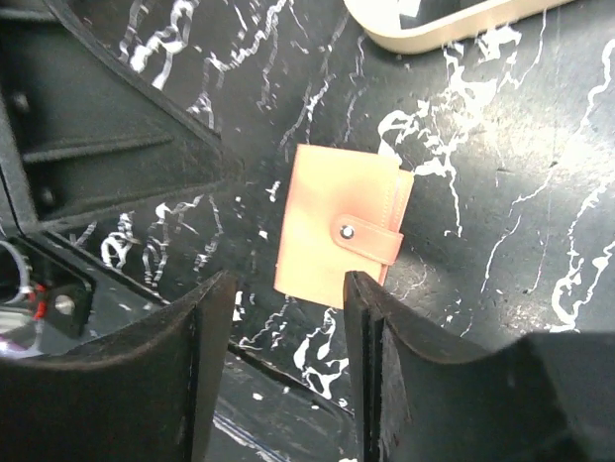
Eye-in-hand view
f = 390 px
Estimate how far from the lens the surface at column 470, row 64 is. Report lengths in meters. ~0.235 meters
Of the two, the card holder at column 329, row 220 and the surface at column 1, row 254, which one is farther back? the surface at column 1, row 254
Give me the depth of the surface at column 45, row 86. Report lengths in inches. ~4.9 inches
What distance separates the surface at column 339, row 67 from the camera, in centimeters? ~26.3 centimeters
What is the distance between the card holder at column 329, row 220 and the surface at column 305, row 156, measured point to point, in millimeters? ~46 millimeters
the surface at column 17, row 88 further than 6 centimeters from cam yes
